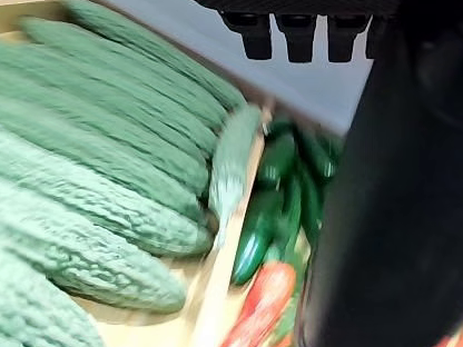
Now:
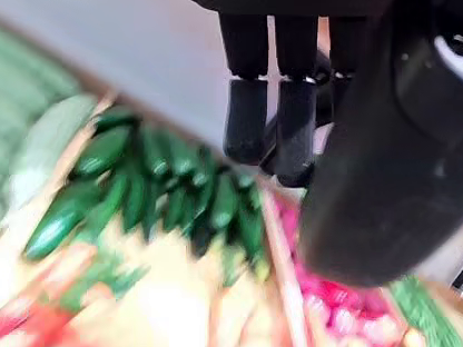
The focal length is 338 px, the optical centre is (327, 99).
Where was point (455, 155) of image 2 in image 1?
on the gripper
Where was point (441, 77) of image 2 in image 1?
on the gripper
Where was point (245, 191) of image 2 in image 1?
hidden
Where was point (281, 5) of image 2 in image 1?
on the gripper
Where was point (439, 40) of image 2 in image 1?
moved
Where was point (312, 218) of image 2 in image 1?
on the gripper
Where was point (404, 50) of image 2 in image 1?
on the gripper
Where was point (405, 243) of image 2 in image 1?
on the gripper
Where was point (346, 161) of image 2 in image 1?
on the gripper
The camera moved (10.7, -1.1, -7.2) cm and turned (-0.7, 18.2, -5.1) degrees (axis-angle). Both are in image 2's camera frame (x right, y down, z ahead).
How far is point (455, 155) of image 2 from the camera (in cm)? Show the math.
Same point in image 1: it moves with the camera, so can't triangulate
Estimated depth ≈ 5.3 cm
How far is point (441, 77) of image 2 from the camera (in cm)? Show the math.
Same point in image 1: it moves with the camera, so can't triangulate
Estimated depth ≈ 4.7 cm
